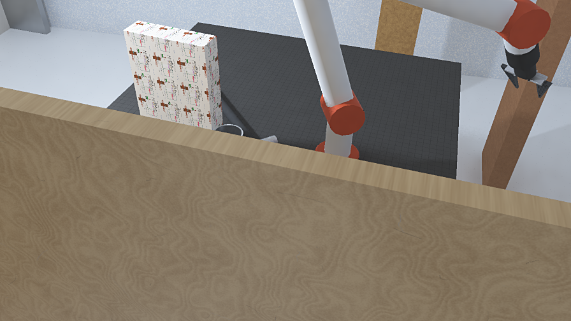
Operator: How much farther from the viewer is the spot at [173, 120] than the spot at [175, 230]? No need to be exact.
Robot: 793 mm
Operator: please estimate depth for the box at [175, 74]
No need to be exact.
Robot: 1048 mm
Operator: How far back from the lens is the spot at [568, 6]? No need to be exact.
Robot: 1827 mm
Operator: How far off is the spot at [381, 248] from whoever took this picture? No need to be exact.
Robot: 293 mm
